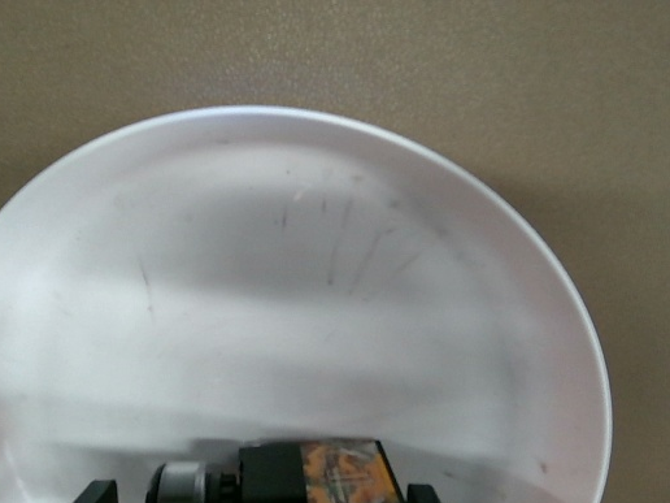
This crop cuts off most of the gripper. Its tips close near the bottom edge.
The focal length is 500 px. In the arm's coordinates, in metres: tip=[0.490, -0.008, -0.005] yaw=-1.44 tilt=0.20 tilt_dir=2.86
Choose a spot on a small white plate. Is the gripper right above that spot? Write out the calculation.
Small white plate: at (221, 278)
Spot straight below the gripper: (267, 497)
Offset right in the image ≈ -0.010 m
Offset up in the image ≈ 0.074 m
Image right, in the arm's axes = (cos(yaw), sin(yaw)) = (cos(-1.44), sin(-1.44)) = (0.130, -0.991)
Image up, in the arm's axes = (-sin(yaw), cos(yaw)) = (0.991, 0.130)
Move = offset right × image right + offset up × image up = -0.010 × (0.130, -0.991) + 0.074 × (0.991, 0.130) = (0.072, 0.020) m
Target = tip + move = (0.490, -0.008) + (0.072, 0.020) = (0.562, 0.012) m
Length of the move = √(0.072² + 0.020²) = 0.075 m
Lined up (within 0.02 m)? 0.075 ≥ 0.02, so no
